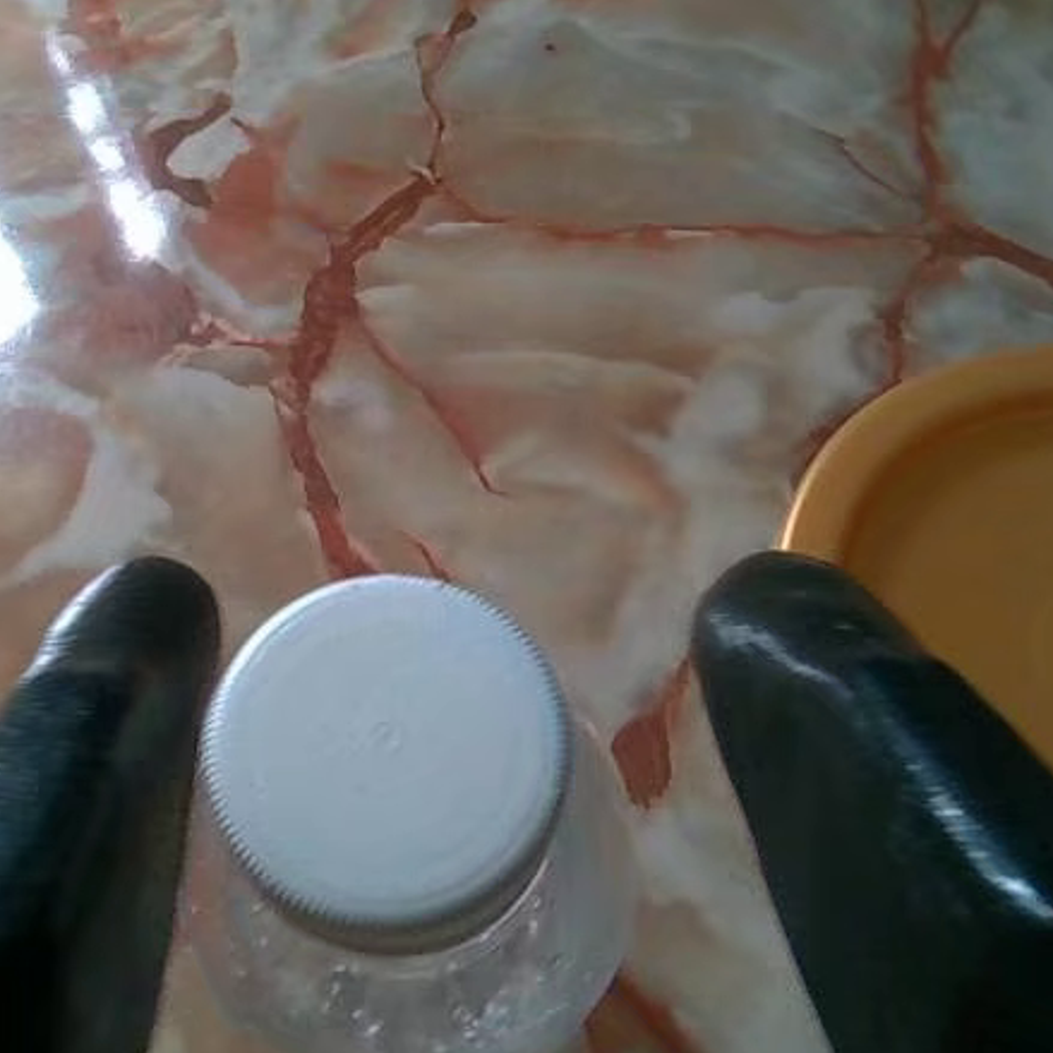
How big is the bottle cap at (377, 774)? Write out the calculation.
Actual size ≈ 3.3 cm
Edges: (304, 921), (469, 593)
Size in the image = √((469 − 304)² + (921 − 593)²) = 367 px
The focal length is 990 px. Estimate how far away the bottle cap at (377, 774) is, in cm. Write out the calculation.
Distance from the camera = focal length × actual size / size in the image = 990 × 3.3 / 367 = 8.9 cm
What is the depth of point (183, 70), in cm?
34.0
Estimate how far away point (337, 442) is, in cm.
25.4
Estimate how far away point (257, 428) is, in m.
0.26
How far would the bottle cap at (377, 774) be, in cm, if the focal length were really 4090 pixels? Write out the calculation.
Distance from the camera = focal length × actual size / size in the image = 4090 × 3.3 / 367 = 36.8 cm
